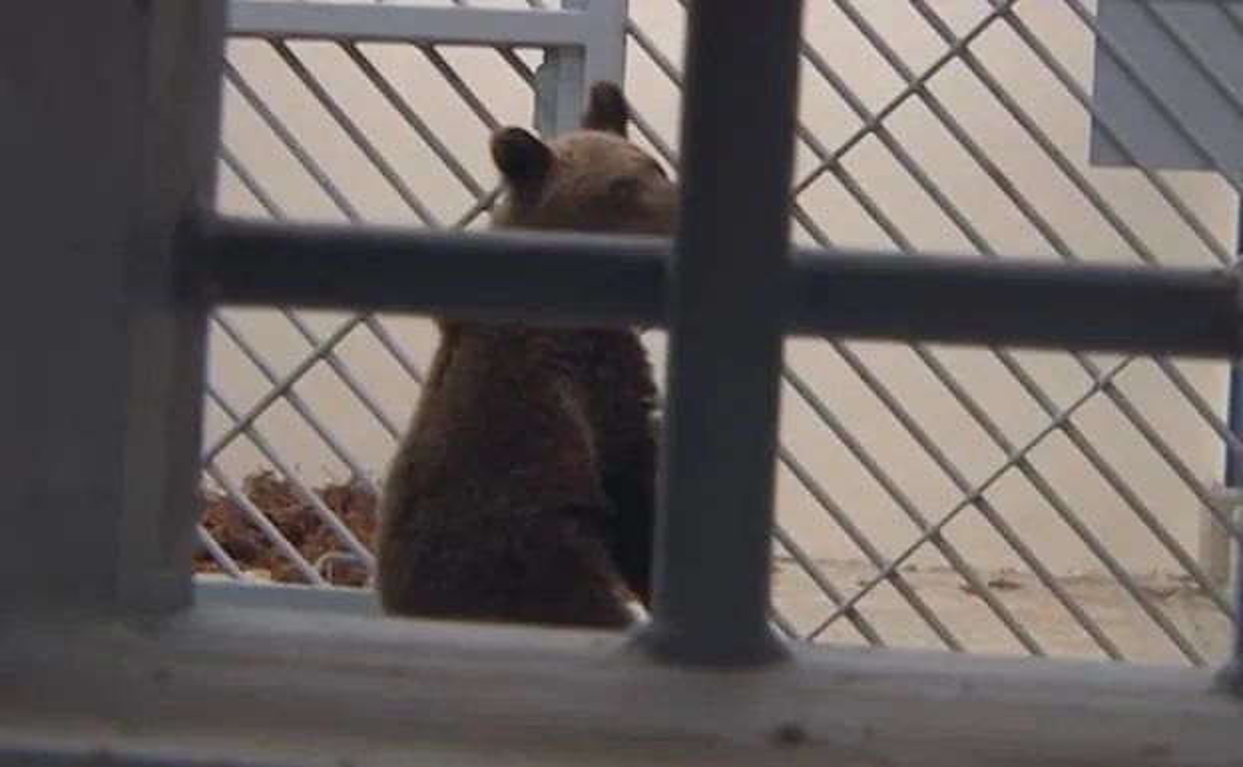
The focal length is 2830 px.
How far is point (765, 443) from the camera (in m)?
2.535
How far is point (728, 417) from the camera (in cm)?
253.2
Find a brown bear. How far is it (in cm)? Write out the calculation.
Position in the image: (534, 421)
Edge pixels: (491, 620), (606, 82)
Size in pixels = sqrt((606 - 491)**2 + (620 - 82)**2) = 550 px
True size ~ 88.0 cm
Depth = focal length * true size / size in pixels = 2830 * 88.0 / 550 = 452.8 cm
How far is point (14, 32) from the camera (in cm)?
254.2
